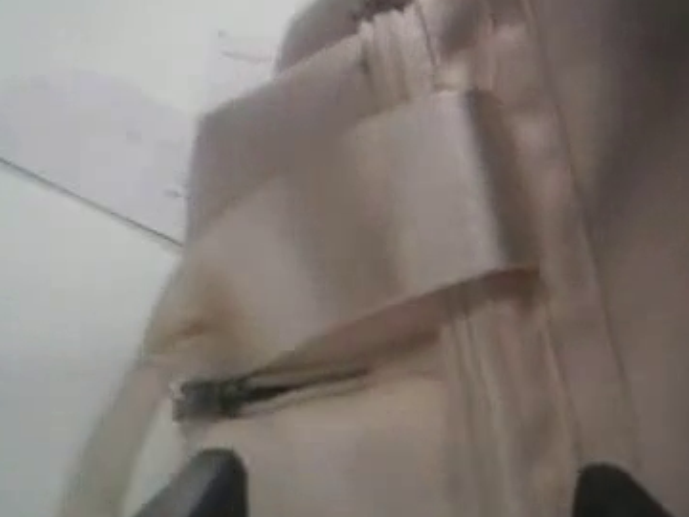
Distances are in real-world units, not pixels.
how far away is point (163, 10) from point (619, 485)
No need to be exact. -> 33 centimetres
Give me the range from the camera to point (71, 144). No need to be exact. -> 36 centimetres
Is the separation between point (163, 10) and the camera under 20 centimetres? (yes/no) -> no
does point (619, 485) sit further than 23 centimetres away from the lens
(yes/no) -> no
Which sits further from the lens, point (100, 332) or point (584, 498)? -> point (100, 332)
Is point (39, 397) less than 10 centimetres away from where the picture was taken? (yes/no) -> no
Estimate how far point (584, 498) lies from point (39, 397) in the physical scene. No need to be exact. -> 26 centimetres
